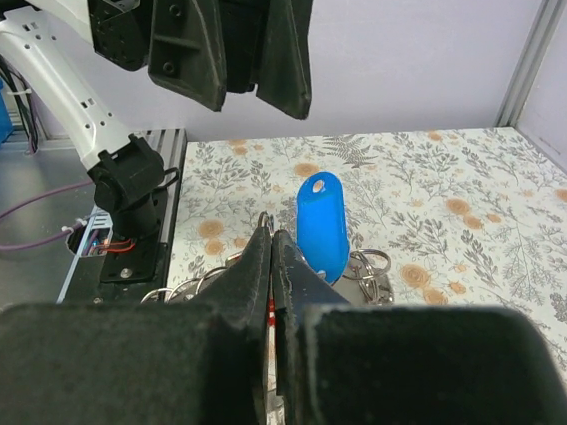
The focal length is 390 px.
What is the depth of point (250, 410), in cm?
6.1
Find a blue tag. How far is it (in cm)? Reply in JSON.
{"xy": [323, 242], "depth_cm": 14.7}
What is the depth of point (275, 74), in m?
0.207
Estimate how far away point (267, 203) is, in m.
0.652
